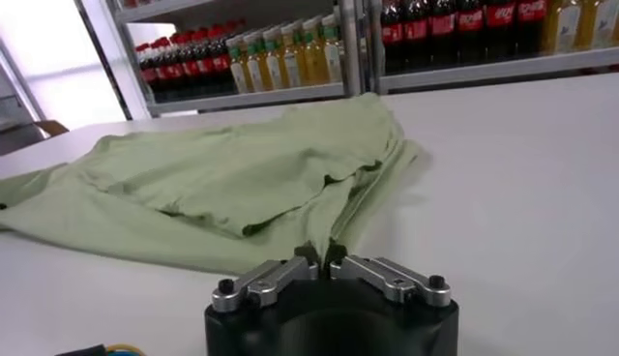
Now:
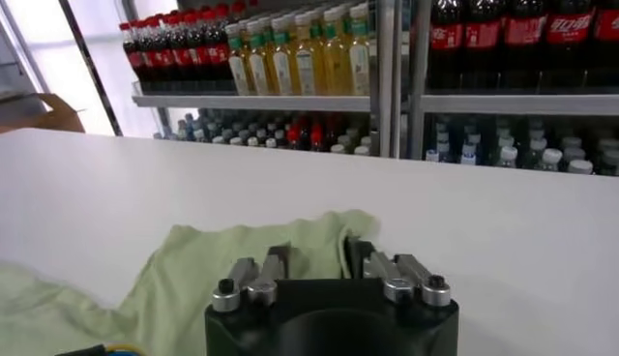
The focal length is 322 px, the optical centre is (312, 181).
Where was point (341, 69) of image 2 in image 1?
[319, 64]
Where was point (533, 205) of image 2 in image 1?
[427, 102]
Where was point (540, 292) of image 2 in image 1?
[420, 124]
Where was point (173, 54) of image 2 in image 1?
[183, 67]
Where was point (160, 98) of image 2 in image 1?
[171, 104]
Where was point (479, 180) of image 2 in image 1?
[403, 98]
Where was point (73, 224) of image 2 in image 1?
[178, 147]
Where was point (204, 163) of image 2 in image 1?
[243, 116]
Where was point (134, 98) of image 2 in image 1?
[148, 107]
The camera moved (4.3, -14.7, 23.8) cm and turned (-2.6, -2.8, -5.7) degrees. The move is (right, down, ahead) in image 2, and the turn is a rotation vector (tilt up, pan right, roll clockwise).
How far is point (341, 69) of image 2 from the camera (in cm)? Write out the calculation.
Same point in image 1: (319, 64)
Lens distortion: small
Corrected for the turn = (319, 64) rotated by (2.6, 2.8, 5.7) degrees = (348, 49)
Parallax in y = 49 − 69 = -20 px
Pixels from centre = 49 − 181 = -132 px
Depth = (focal length × move down − pixels from centre × move ahead) / parallax = (322 × (-14.7) − (-132) × 23.8) / (-20) = (-4733.4 − (-3141.6)) / (-20) = -1591.8 / (-20) = 79.6 cm
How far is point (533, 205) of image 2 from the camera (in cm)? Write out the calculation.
Same point in image 1: (427, 102)
Lens distortion: small
Corrected for the turn = (427, 102) rotated by (2.6, 2.8, 5.7) degrees = (455, 98)
Parallax in y = 98 − 205 = -107 px
Pixels from centre = 98 − 181 = -83 px
Depth = (focal length × move down − pixels from centre × move ahead) / parallax = (322 × (-14.7) − (-83) × 23.8) / (-107) = (-4733.4 − (-1975.4)) / (-107) = -2758 / (-107) = 25.8 cm
